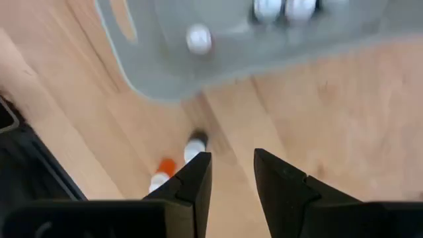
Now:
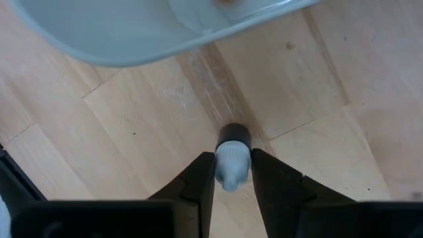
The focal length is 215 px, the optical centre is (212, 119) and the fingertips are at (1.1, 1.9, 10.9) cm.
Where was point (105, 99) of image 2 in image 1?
[120, 102]
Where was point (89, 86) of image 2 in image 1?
[109, 93]
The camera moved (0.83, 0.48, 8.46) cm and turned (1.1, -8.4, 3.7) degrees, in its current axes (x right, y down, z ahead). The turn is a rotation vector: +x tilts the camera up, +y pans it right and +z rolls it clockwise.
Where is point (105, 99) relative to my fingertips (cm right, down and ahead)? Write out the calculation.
Same point in image 1: (120, 102)
Lens distortion: small
With the camera's turn undone = (120, 102) rotated by (-1.1, 8.4, -3.7) degrees = (155, 112)
Shift in x = 155 - 105 = 50 px
Pixels from centre = 155 - 212 = -57 px
Depth = (focal length · move right - pixels from centre · move ahead) / shift = (215 · 0.83 - (-57) · 8.46) / 50 = (178.45 - (-482.22)) / 50 = 660.67 / 50 = 13.2 cm
Right of the camera = (x - centre x) · depth / focal length = (105 - 212) · 13.2 / 215 = -6.6 cm
Down from the camera = (y - centre y) · depth / focal length = (99 - 119) · 13.2 / 215 = -1.2 cm
Offset = (right, down, depth) - fingertips = (-6.6, -1.2, 13.2) - (1.1, 1.9, 10.9) = (-7.7, -3.1, 2.3) cm
Is that point where the fingertips would close? no
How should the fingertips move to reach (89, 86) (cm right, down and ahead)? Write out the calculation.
Same point in image 1: (109, 93)
Lens distortion: small
With the camera's turn undone = (109, 93) rotated by (-1.1, 8.4, -3.7) degrees = (144, 104)
Shift in x = 144 - 89 = 55 px
Pixels from centre = 144 - 212 = -68 px
Depth = (focal length · move right - pixels from centre · move ahead) / shift = (215 · 0.83 - (-68) · 8.46) / 55 = (178.45 - (-575.28)) / 55 = 753.73 / 55 = 13.7 cm
Right of the camera = (x - centre x) · depth / focal length = (89 - 212) · 13.7 / 215 = -7.8 cm
Down from the camera = (y - centre y) · depth / focal length = (86 - 119) · 13.7 / 215 = -2.1 cm
Offset = (right, down, depth) - fingertips = (-7.8, -2.1, 13.7) - (1.1, 1.9, 10.9) = (-8.9, -4.0, 2.8) cm
Is that point where the fingertips would close? no
